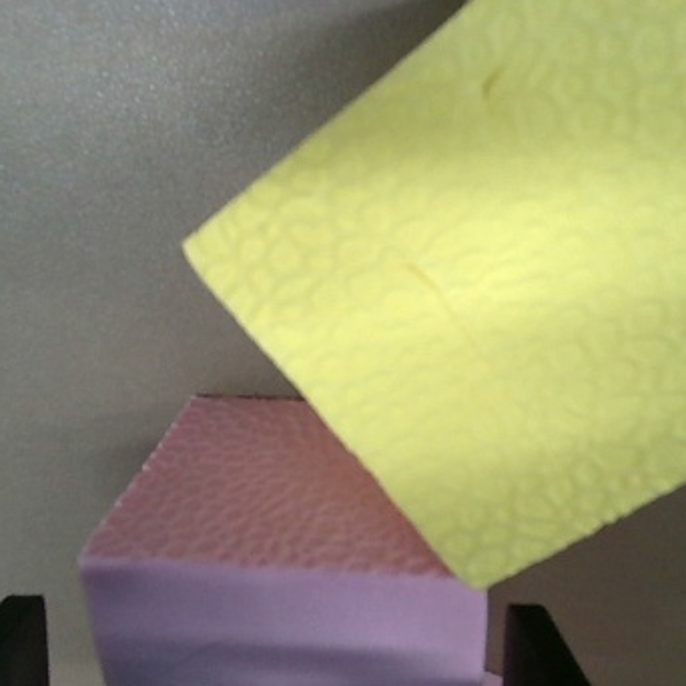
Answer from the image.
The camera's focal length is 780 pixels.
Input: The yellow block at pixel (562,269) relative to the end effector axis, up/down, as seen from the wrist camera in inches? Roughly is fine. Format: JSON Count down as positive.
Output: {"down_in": -3}
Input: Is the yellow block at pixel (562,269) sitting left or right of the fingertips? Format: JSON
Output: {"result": "right"}
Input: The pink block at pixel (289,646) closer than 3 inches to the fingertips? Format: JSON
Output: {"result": true}
